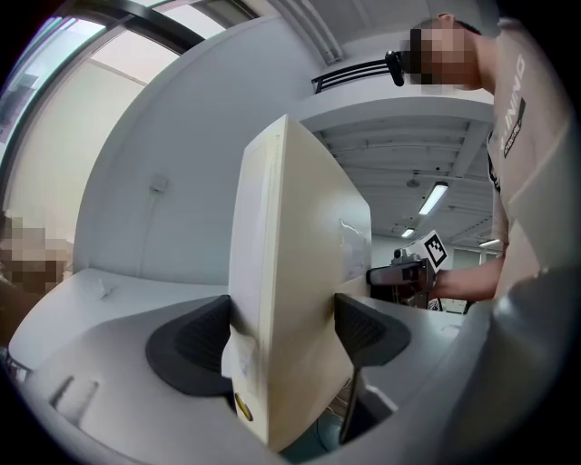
Euclidean the box @ (291, 272)–pixel (207, 292) = 765 millimetres
Euclidean pixel (373, 129)–pixel (275, 314) = 2049 millimetres
Euclidean pixel (184, 281)–pixel (203, 149) = 815 millimetres
Euclidean pixel (360, 153)–pixel (352, 143) = 233 millimetres
depth to the box @ (291, 272) = 68 millimetres
distance from camera to pixel (373, 129) = 1283 millimetres
pixel (207, 292) distance from viewpoint = 623 millimetres
